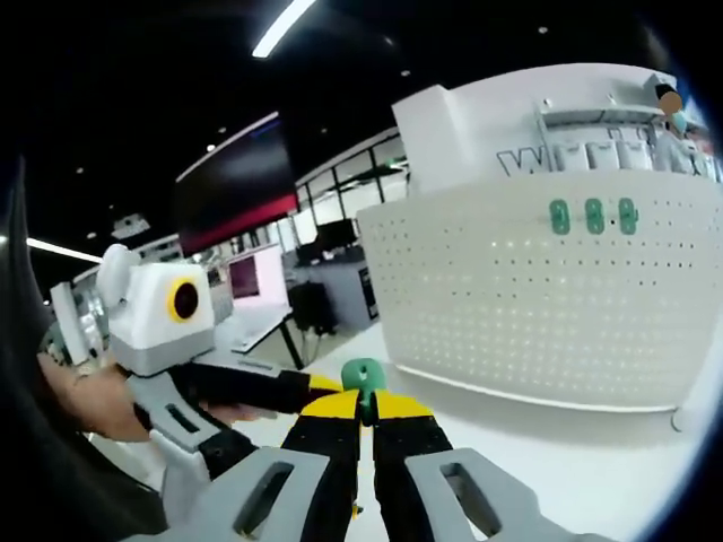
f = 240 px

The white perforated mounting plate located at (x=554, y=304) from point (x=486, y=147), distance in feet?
Approx. 8.8 ft
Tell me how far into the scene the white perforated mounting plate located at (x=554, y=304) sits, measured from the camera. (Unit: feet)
Approx. 0.8 ft
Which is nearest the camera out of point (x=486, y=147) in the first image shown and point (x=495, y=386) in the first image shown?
Point (x=495, y=386) in the first image shown
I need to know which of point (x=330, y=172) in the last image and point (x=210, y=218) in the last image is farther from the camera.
Point (x=330, y=172) in the last image
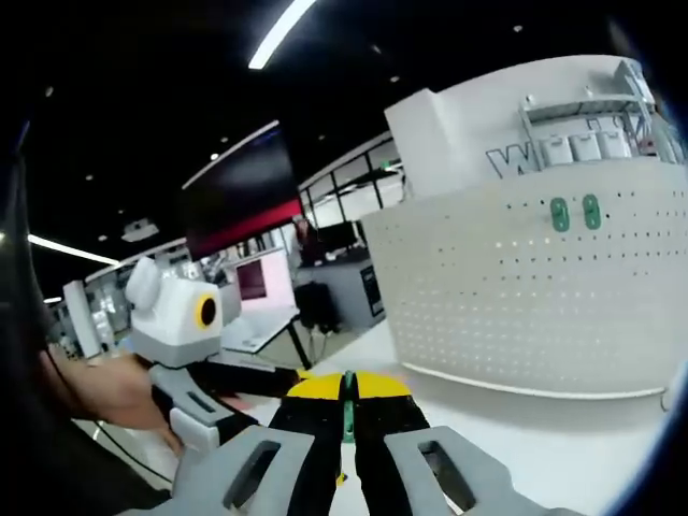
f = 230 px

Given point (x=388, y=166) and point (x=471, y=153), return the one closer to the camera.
Point (x=471, y=153)
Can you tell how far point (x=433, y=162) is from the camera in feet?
Approx. 7.7 ft
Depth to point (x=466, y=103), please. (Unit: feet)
Approx. 6.4 ft
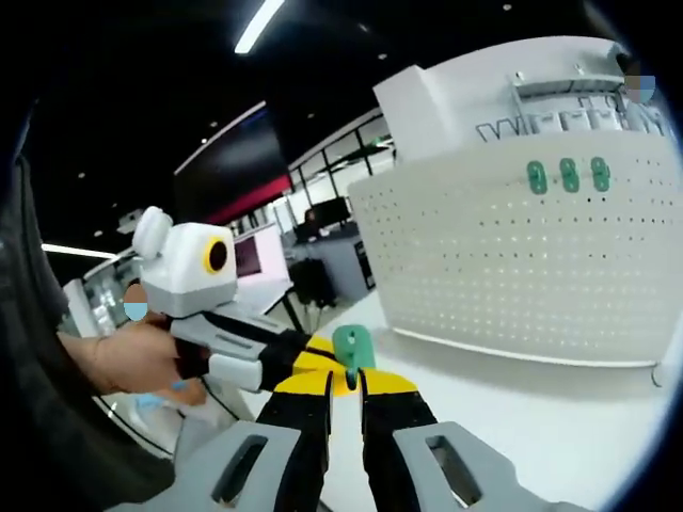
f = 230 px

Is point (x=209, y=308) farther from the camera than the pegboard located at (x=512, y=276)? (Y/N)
N
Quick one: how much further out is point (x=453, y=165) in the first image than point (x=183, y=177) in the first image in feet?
Approx. 5.3 ft
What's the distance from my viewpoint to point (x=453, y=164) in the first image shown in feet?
Approx. 7.5 ft
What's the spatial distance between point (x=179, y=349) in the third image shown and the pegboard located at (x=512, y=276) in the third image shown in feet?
Approx. 1.3 ft
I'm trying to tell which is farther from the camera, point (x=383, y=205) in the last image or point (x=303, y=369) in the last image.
Point (x=383, y=205) in the last image
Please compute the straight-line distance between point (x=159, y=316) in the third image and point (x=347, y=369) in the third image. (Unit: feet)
Approx. 0.4 ft
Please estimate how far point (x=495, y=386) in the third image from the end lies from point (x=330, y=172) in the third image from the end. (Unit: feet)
Approx. 16.4 ft
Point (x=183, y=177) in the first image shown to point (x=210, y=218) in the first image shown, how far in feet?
Approx. 0.8 ft
